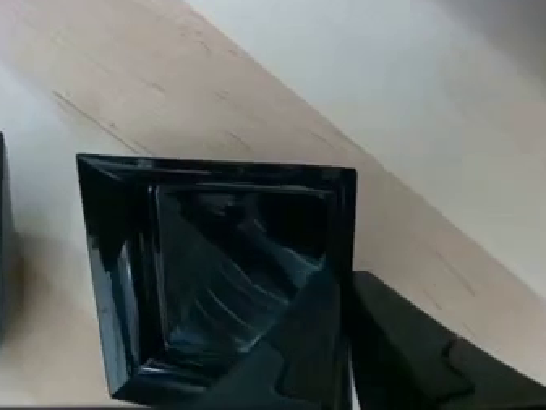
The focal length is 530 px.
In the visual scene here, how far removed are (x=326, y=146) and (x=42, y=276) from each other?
0.093 meters

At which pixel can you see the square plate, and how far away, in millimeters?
[213, 277], 125 millimeters

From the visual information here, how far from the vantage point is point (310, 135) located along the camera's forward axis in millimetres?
113

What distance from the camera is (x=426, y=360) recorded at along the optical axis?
2.66 inches

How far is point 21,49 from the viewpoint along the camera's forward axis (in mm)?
135

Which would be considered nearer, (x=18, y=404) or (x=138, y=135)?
(x=138, y=135)

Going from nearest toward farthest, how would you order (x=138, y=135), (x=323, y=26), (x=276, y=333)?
(x=276, y=333)
(x=323, y=26)
(x=138, y=135)

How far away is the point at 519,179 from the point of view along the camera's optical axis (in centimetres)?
10.0

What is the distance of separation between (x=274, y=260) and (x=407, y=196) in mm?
32

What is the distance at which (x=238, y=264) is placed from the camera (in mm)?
121

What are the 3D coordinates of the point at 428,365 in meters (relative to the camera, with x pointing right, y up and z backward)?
(0.020, -0.021, -0.067)

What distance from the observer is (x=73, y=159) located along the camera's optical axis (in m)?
0.138

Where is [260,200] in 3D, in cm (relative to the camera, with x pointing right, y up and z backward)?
(-0.3, 0.1, -11.2)

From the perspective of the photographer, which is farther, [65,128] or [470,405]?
[65,128]

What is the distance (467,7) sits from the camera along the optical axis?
9.5 cm

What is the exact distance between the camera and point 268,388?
2.41 inches

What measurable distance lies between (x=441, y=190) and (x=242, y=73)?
0.161 ft

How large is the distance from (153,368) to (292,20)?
0.090m
